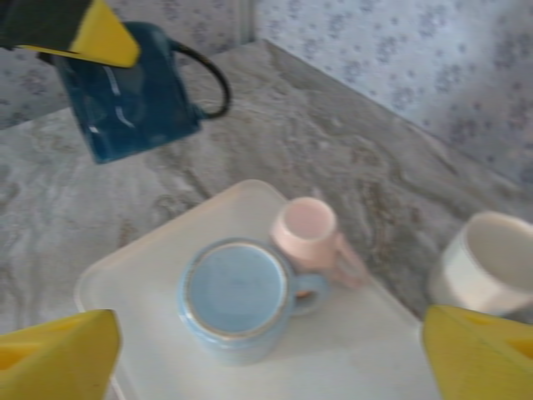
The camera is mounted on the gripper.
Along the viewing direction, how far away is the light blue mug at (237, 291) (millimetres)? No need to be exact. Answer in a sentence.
The range from the camera to the light blue mug at (237, 291) is 279 millimeters.
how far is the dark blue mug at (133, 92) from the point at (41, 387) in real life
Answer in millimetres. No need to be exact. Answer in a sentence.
In the real scene, the point at (41, 387) and the dark blue mug at (133, 92) are separated by 197 millimeters, point to point.
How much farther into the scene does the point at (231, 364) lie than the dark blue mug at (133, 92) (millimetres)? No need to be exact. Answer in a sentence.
Taking the dark blue mug at (133, 92) as the reference, the point at (231, 364) is farther away by 96 millimeters.
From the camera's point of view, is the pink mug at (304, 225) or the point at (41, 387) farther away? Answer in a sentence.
Comparing the point at (41, 387) with the pink mug at (304, 225), the object at greater depth is the pink mug at (304, 225).
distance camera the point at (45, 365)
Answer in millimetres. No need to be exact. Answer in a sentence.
The camera sees the point at (45, 365) at a depth of 65 millimeters.
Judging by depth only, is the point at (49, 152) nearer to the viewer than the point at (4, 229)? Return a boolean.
False
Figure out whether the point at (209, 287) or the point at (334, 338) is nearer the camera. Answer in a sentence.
Weighing the point at (334, 338) against the point at (209, 287) for camera distance, the nearer is the point at (209, 287).
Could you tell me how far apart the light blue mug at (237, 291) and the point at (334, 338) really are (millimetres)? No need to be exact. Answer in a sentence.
The Euclidean distance from the light blue mug at (237, 291) to the point at (334, 338) measures 128 millimeters.
